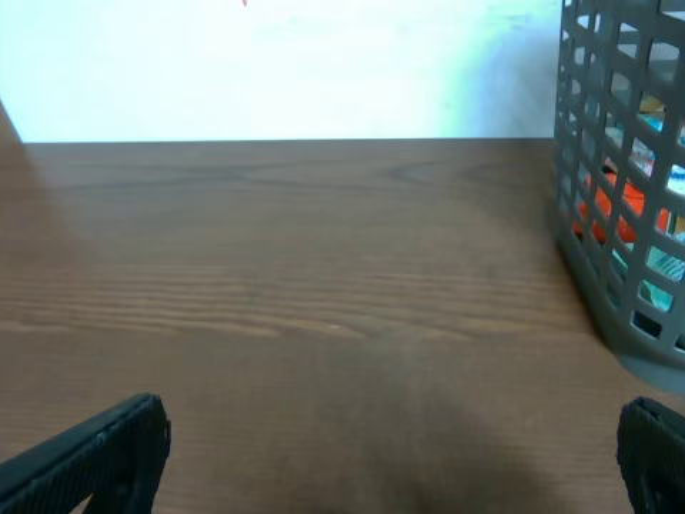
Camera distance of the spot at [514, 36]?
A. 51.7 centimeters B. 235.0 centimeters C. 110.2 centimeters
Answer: A
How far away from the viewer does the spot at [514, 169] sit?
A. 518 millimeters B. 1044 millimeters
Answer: A
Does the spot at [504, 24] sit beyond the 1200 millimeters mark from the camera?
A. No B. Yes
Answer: A
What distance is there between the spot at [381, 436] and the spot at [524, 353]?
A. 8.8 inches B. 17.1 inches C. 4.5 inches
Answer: C
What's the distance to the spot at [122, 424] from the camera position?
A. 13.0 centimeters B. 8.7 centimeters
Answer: B
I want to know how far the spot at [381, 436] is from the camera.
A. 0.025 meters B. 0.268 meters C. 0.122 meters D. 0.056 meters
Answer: B
